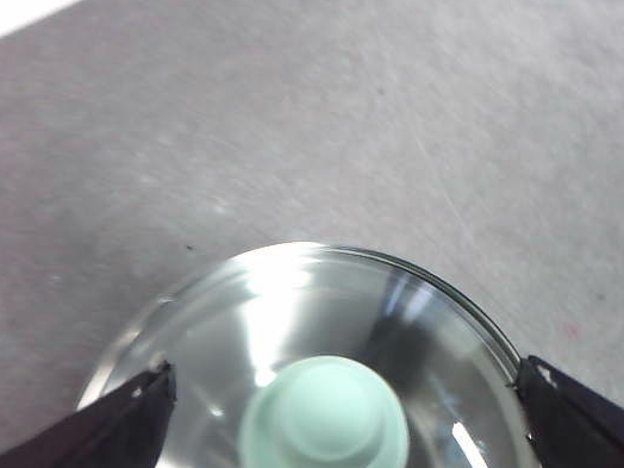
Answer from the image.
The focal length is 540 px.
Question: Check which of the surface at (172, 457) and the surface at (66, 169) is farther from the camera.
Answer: the surface at (66, 169)

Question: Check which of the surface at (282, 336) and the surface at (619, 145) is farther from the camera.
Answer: the surface at (619, 145)

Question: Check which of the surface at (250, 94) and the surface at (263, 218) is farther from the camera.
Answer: the surface at (250, 94)

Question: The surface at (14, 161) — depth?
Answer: 42.3cm

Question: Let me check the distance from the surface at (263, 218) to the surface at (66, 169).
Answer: 15.3cm

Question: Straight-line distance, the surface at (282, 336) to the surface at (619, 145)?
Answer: 38.6cm

